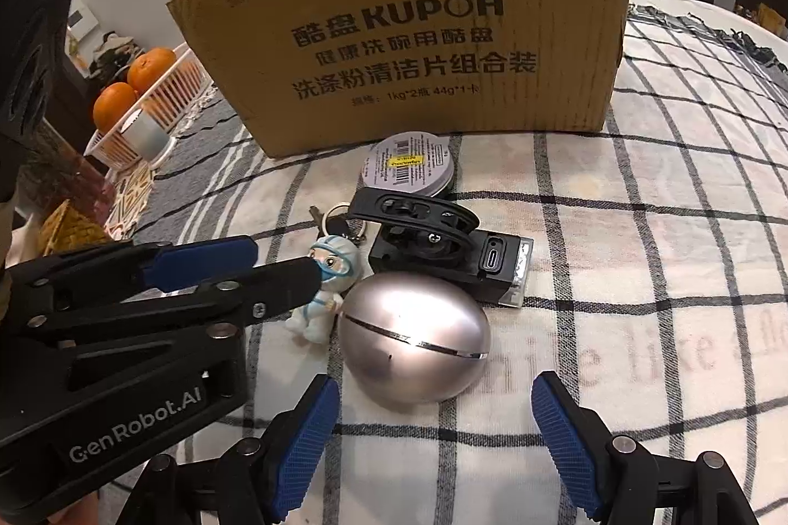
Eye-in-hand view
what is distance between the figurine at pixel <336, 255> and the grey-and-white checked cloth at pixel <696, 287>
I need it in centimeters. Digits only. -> 17.8
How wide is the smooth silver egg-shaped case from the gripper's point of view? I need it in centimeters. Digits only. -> 5.9
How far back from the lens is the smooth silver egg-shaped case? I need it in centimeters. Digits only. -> 12.1
